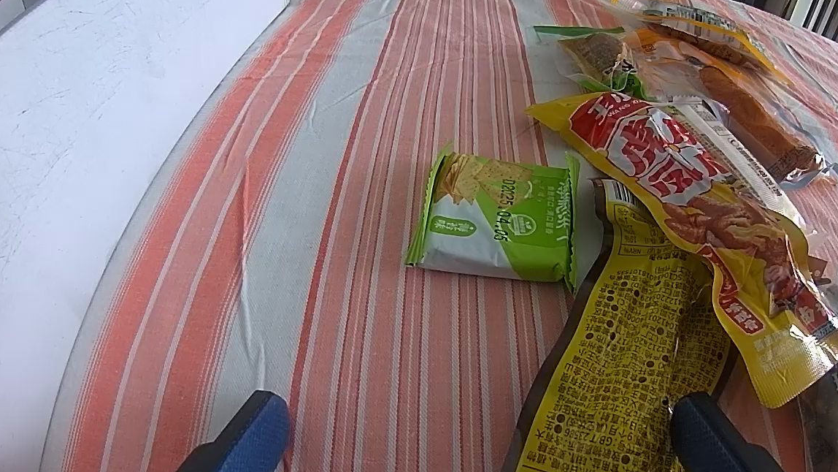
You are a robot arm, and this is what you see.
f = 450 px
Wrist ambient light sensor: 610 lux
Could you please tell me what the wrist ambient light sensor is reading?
The wrist ambient light sensor is reading 610 lux.

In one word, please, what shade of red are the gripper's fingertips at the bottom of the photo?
Blue

Planning a pinch grasp on the green cracker pack near column 497, row 221: how wide is it? A rough figure will do.
The physical width of the green cracker pack near column 497, row 221 comes out to 2 in.

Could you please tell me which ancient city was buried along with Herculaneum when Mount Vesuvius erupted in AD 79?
The Roman city of Pompeii was buried in that eruption.

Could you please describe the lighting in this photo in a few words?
Bright, soft daylight

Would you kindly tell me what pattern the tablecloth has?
It has stripes of varying widths in red, pink and white.

